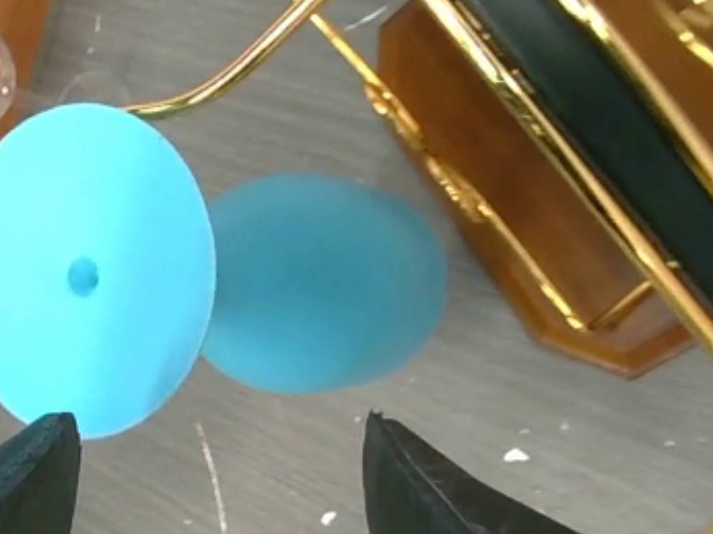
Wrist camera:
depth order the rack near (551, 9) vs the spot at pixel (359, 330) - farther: The spot at pixel (359, 330)
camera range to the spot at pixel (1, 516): 92 mm
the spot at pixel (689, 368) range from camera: 381 mm
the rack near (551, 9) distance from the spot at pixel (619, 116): 19 mm
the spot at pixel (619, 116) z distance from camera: 134 mm
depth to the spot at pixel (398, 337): 292 mm
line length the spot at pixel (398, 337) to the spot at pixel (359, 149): 179 mm
